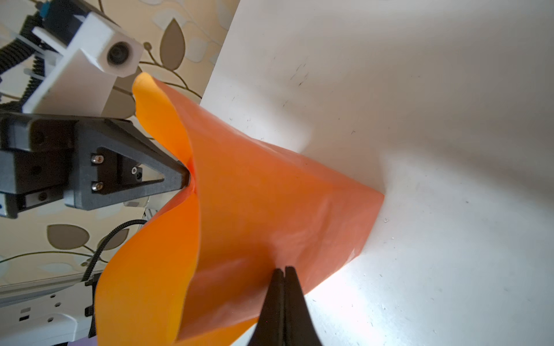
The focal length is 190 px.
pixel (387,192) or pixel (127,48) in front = pixel (127,48)
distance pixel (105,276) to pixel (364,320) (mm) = 235
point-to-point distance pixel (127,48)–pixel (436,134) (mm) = 294
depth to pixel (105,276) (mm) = 111
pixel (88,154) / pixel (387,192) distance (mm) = 277
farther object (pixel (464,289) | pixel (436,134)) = pixel (436,134)
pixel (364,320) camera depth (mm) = 211
